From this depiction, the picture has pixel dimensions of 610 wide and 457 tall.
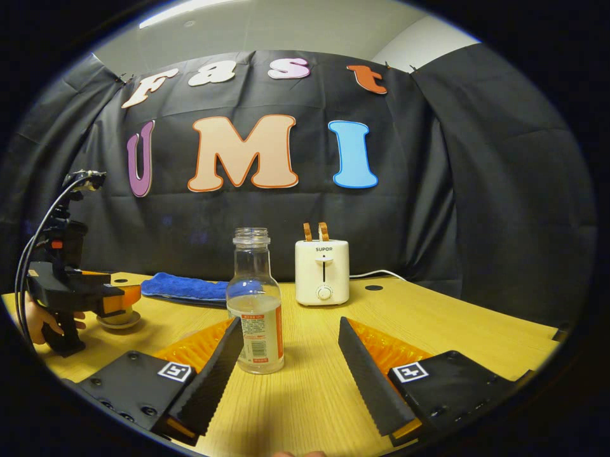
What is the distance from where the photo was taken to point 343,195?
2.366ft

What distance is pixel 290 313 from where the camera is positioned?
44.2 cm

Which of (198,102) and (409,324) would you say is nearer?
(409,324)

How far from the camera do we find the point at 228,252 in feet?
2.247

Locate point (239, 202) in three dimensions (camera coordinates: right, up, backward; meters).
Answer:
(-0.227, 0.106, -0.681)

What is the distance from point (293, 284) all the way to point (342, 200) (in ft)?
1.280

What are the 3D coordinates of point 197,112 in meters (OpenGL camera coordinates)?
(-0.444, 0.568, -0.643)

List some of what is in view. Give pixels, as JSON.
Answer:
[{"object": "uncapped water bottle", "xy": [256, 304]}]

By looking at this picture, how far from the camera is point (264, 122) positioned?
68.2cm

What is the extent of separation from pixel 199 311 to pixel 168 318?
0.279 feet

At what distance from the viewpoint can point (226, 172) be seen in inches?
26.34

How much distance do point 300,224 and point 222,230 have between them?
0.281m

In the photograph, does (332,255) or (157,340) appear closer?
(157,340)

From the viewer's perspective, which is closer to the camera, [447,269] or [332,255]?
[332,255]

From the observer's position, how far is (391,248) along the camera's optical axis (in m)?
0.739

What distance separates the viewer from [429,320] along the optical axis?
32.2cm

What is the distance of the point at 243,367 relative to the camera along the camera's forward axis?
19.8 centimetres

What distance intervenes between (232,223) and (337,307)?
464 millimetres
